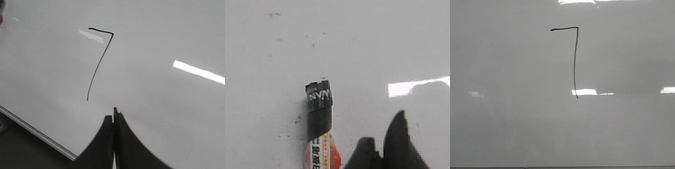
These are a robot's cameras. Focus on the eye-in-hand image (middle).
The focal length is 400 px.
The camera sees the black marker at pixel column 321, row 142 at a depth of 32.3 centimetres.
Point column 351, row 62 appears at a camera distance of 35.3 centimetres.
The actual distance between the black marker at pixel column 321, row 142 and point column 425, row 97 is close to 9.7 centimetres.
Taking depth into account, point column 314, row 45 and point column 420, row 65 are 9.6 centimetres apart.
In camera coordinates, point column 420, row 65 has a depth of 34.8 centimetres.
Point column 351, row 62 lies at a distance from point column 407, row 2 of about 7.4 centimetres.
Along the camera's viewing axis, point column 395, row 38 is 35.2 centimetres out.
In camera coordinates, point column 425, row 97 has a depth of 34.4 centimetres.
